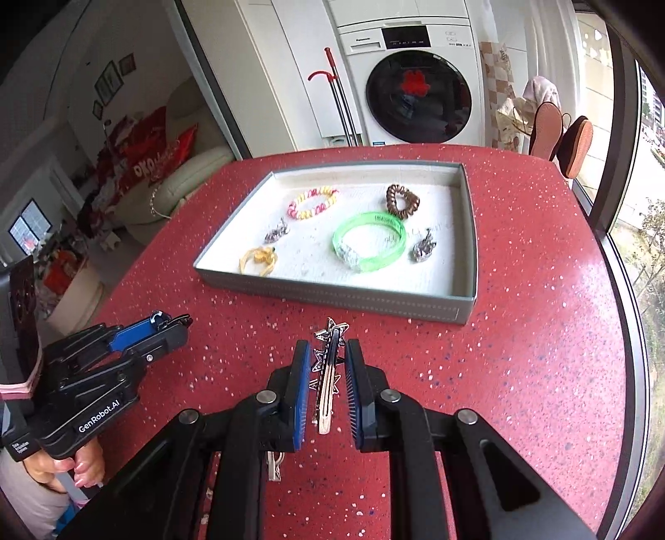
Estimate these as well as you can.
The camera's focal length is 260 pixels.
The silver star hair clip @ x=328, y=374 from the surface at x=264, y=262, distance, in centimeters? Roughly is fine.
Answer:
~20 centimeters.
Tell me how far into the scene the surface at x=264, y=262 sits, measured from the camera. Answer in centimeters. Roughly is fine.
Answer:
~29 centimeters.
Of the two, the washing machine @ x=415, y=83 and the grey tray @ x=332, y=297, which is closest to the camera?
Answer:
The grey tray.
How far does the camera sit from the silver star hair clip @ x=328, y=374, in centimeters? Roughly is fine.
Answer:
~11 centimeters.
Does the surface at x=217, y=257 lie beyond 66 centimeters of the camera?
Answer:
Nope.
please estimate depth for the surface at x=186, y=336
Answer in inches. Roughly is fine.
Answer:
~7 inches.
